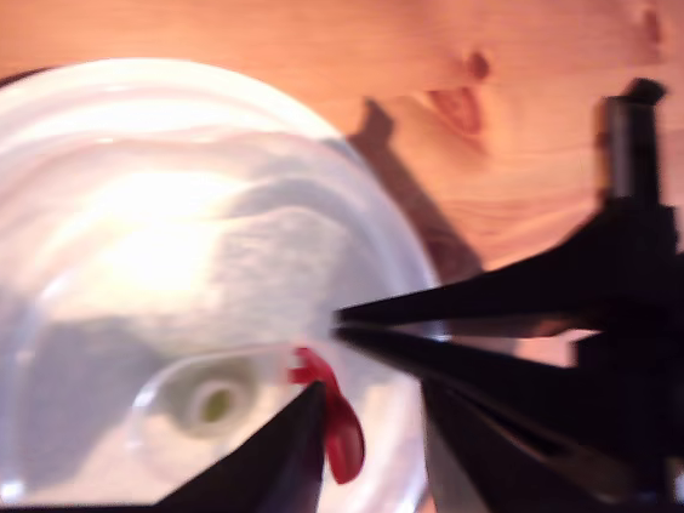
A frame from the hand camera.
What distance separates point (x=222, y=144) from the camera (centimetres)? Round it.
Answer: Estimated at 20 centimetres.
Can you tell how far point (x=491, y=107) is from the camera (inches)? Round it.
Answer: 12 inches or so.
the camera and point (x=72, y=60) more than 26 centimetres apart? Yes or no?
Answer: no
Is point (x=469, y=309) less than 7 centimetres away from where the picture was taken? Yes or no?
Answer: no
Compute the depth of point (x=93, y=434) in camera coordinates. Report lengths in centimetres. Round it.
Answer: It's 19 centimetres away.
